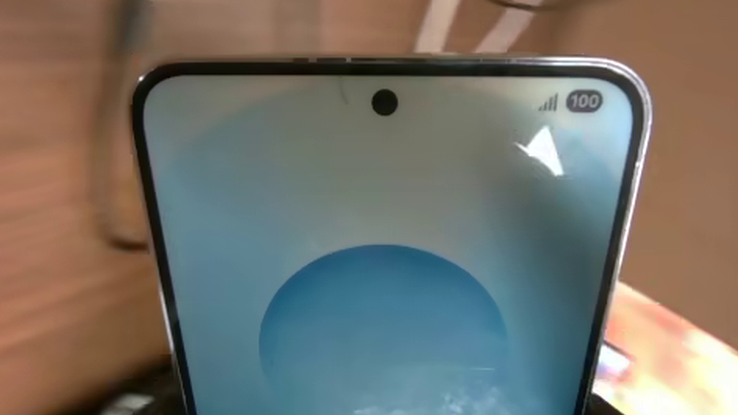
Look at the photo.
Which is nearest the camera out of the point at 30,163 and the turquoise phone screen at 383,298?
That's the turquoise phone screen at 383,298.

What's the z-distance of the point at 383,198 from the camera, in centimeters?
Roughly 7.6 centimeters.

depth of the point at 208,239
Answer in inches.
It's 3.1 inches away.

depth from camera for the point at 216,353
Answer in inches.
It's about 3.4 inches away.

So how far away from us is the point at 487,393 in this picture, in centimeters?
It's roughly 8.6 centimeters from the lens.

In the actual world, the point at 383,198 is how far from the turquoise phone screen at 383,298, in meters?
That's roughly 0.017 meters.

